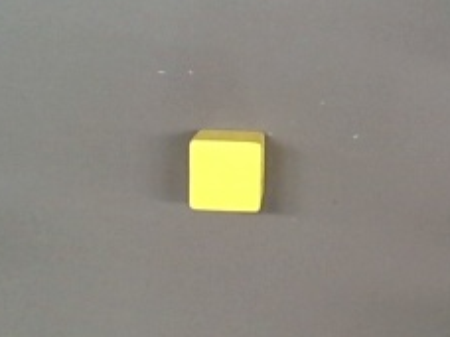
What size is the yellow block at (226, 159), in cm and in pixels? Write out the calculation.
Real size ≈ 5.6 cm
Opposite edges: (226, 131), (226, 211)
Size in pixels = 211 - 131 = 80 px
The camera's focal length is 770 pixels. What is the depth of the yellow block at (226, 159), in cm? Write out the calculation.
Depth = focal length * real size / size in pixels = 770 * 5.6 / 80 = 53.9 cm
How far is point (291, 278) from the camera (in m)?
0.59
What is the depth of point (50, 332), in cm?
60.0
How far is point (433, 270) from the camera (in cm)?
58.5
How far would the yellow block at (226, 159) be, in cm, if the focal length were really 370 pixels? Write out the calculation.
Depth = focal length * real size / size in pixels = 370 * 5.6 / 80 = 25.9 cm
